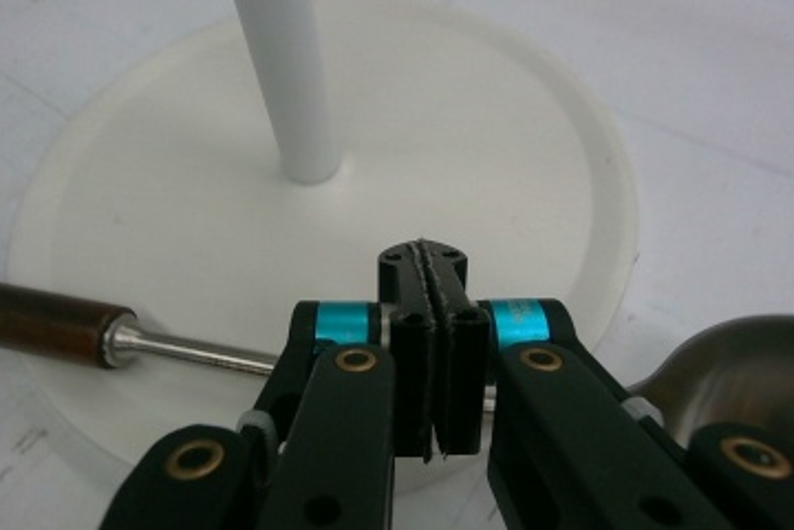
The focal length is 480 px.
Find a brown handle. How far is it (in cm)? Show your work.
Position in the image: (31, 321)
Edge pixels: (5, 345), (16, 288)
Apparent size = sqrt((16 - 5)^2 + (345 - 288)^2) = 58 px
Physical size ≈ 1.5 cm
Depth = focal length * physical size / apparent size = 480 * 1.5 / 58 = 12.4 cm
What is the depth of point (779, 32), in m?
0.191
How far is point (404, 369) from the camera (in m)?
0.076
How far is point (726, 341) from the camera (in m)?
0.094
